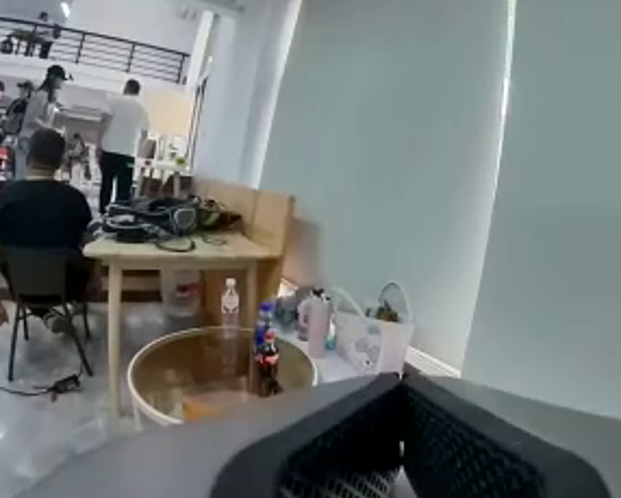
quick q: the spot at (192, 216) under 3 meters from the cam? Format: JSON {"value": true}
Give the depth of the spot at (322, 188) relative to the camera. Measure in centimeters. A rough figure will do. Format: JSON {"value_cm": 160}
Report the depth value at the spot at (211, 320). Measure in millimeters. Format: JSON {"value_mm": 2460}
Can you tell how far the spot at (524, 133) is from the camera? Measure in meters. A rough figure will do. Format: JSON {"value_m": 0.70}
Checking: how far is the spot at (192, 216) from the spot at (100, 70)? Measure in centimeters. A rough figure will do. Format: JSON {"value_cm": 580}
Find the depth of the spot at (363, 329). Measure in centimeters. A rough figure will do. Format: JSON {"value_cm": 113}
